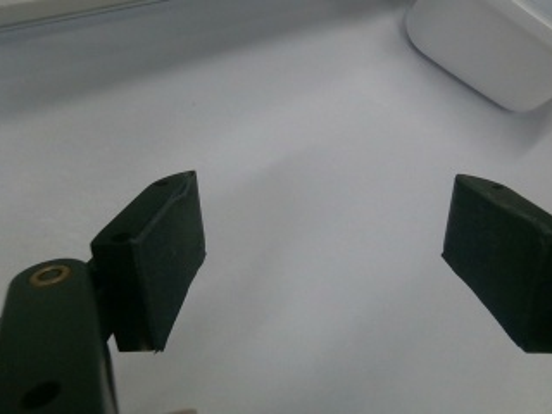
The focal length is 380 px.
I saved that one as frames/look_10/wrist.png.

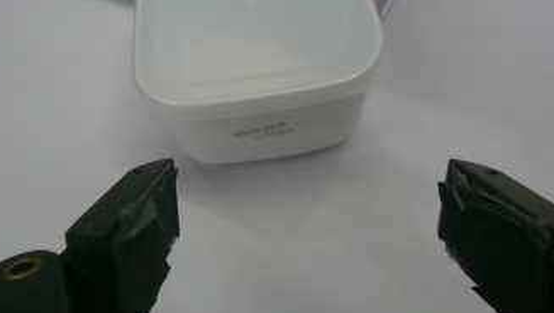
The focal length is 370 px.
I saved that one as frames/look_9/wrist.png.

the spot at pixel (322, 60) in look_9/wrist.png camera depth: 157 mm
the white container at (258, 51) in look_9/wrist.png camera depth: 162 mm
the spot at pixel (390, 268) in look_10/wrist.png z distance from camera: 183 mm
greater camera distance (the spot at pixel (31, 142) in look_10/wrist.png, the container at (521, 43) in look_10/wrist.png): the container at (521, 43) in look_10/wrist.png
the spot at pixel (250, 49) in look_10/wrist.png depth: 215 mm
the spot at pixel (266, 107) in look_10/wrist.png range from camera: 202 mm
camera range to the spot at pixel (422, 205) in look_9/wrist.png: 189 mm
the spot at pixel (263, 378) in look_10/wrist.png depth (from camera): 148 mm
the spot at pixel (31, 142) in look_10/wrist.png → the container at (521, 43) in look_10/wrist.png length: 280 mm
